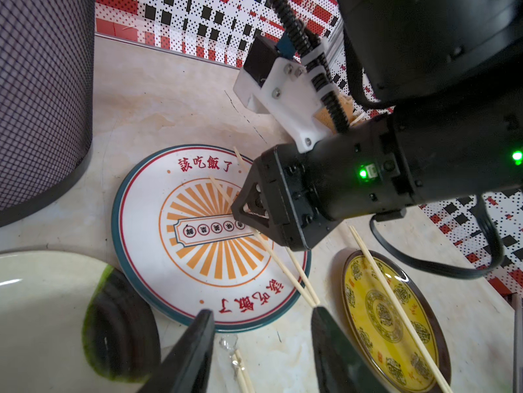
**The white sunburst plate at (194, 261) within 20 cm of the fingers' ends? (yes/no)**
Yes

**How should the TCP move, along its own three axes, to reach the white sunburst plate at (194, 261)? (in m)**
Shift 0.062 m to the left, 0.054 m down and 0.092 m forward.

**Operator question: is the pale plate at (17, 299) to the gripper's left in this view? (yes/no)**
Yes

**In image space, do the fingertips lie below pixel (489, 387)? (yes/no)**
No.

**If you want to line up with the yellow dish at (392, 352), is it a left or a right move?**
For the yellow dish at (392, 352), it's right.

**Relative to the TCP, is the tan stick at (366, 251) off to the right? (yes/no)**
Yes

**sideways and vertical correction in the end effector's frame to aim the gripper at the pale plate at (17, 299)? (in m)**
The sideways and vertical offset from the gripper's axis to the pale plate at (17, 299) is 0.152 m to the left and 0.028 m down.

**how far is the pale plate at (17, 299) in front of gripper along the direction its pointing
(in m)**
0.032 m ahead.

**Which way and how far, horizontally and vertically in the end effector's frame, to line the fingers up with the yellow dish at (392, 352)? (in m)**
The sideways and vertical offset from the gripper's axis to the yellow dish at (392, 352) is 0.143 m to the right and 0.166 m down.

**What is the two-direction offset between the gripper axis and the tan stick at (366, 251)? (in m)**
The sideways and vertical offset from the gripper's axis to the tan stick at (366, 251) is 0.139 m to the right and 0.108 m down.

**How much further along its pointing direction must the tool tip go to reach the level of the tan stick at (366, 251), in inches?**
Approximately 6.6 in.

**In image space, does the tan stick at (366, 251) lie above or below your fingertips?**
In the photo, the tan stick at (366, 251) is above the fingertips.

